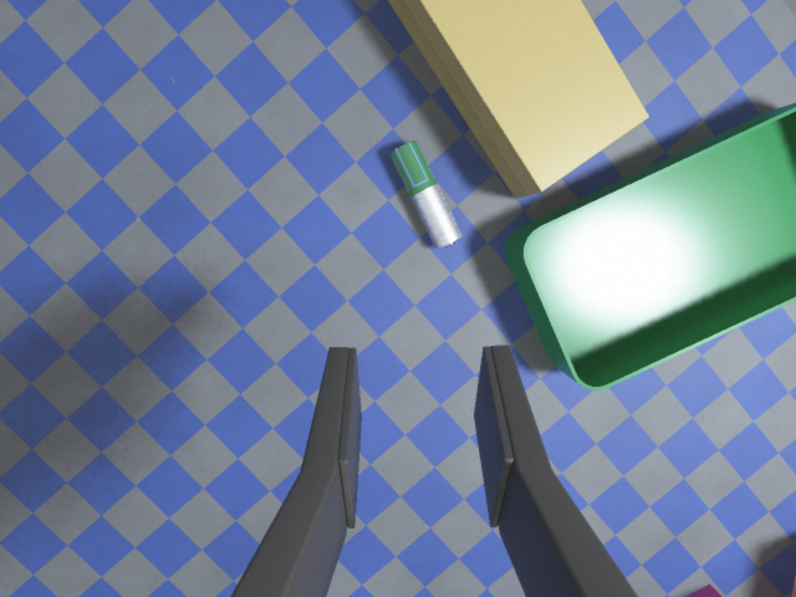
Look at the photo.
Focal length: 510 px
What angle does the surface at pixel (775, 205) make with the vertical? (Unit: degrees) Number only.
90
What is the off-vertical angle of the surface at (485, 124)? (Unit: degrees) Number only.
0
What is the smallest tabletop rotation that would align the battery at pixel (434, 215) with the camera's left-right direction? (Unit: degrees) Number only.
63
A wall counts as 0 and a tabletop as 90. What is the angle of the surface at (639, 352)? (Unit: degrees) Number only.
0
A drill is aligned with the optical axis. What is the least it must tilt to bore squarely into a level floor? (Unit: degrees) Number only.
8
